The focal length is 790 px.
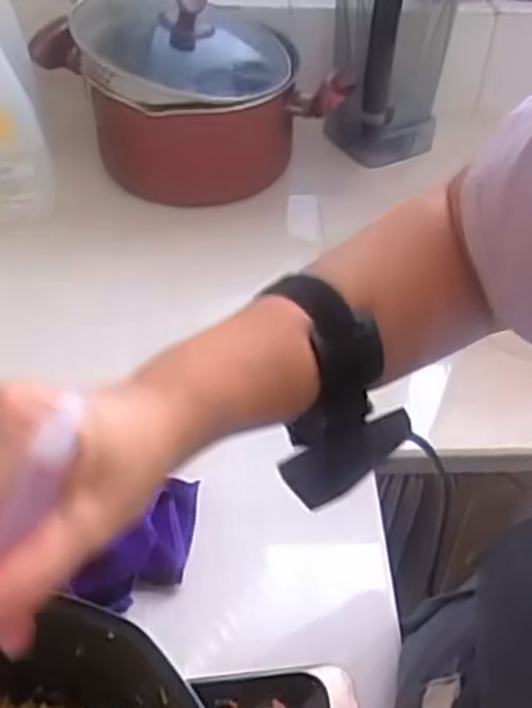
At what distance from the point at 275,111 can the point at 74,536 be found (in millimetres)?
638

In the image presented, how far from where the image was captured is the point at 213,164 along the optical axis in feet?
2.81

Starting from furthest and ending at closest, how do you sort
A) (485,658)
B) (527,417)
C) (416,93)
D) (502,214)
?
(416,93) → (527,417) → (502,214) → (485,658)

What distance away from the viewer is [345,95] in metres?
0.81

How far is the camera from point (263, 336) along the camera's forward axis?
35.7cm

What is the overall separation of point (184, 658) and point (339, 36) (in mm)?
1516

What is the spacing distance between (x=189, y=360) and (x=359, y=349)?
8.4 cm

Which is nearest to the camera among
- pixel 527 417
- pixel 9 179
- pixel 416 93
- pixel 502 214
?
pixel 502 214

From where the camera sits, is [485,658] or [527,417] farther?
[527,417]

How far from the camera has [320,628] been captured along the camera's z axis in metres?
2.04

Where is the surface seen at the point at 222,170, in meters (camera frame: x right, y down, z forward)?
(-0.046, -0.203, 0.869)

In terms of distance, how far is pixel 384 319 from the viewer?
0.39m

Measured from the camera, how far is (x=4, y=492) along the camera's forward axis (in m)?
0.27

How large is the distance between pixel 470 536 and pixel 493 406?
12.3cm

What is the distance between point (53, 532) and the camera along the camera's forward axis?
0.903 ft

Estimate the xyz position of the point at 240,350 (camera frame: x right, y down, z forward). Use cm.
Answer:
(-1.1, -0.1, 35.3)

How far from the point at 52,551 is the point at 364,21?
2.633 ft

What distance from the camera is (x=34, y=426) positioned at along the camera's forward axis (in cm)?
27.1

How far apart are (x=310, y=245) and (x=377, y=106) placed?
0.20 meters

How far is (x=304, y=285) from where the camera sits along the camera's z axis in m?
0.39

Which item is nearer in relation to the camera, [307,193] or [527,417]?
[527,417]

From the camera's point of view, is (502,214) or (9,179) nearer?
(502,214)

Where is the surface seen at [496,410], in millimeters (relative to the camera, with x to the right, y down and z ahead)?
(218, 53, 735)
